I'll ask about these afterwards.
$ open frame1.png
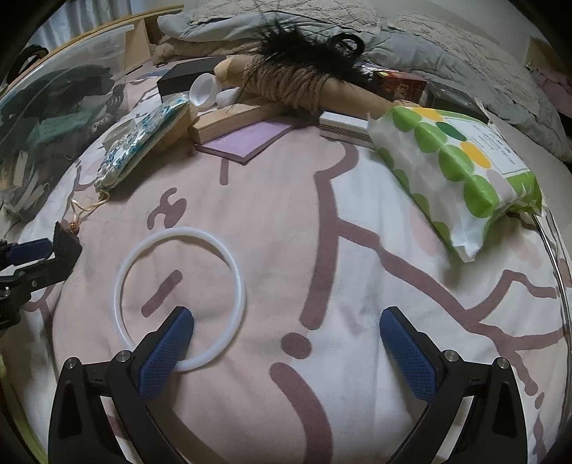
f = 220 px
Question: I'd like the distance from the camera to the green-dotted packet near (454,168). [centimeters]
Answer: 9.7

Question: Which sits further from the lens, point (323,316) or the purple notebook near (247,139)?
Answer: purple notebook near (247,139)

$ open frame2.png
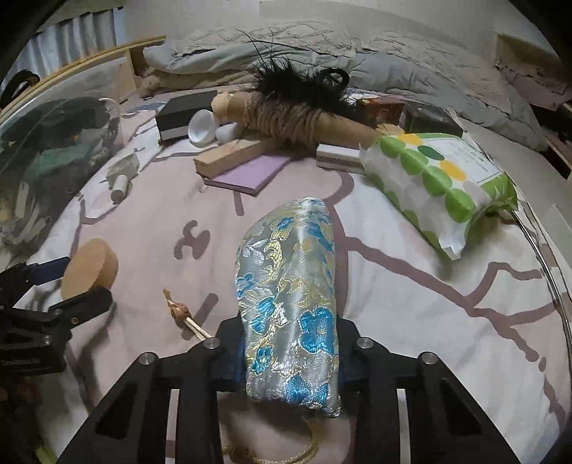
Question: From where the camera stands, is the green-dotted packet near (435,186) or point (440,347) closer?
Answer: point (440,347)

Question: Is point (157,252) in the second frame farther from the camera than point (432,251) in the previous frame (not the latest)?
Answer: yes

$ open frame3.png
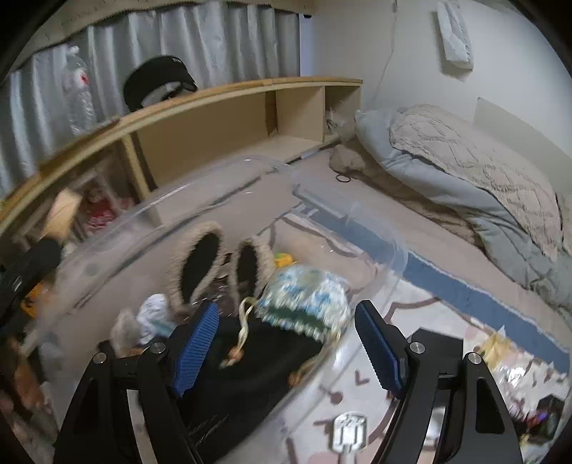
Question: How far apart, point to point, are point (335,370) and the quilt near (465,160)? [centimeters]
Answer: 63.1

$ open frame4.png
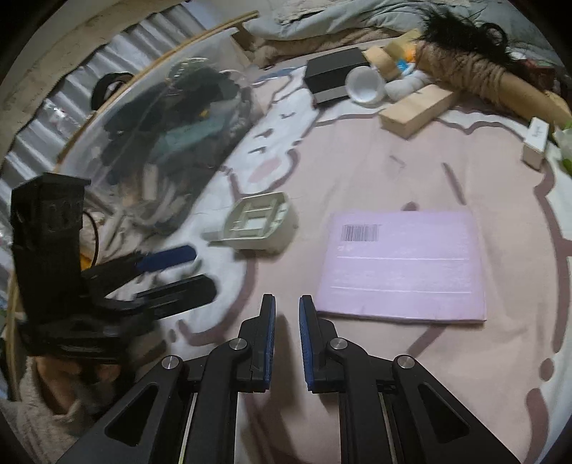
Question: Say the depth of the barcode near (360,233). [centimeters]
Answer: 13.5

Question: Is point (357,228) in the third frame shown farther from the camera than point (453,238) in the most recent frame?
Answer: yes

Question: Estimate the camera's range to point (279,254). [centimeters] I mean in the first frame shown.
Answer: 11.7

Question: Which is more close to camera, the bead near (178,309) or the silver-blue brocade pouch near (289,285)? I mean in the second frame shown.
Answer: silver-blue brocade pouch

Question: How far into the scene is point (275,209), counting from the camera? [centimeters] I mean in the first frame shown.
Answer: 13.4

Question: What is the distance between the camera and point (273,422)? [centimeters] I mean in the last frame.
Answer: 9.3

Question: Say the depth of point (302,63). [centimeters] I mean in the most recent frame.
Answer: 50.9

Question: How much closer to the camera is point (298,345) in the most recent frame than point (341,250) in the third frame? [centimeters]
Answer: 32.1

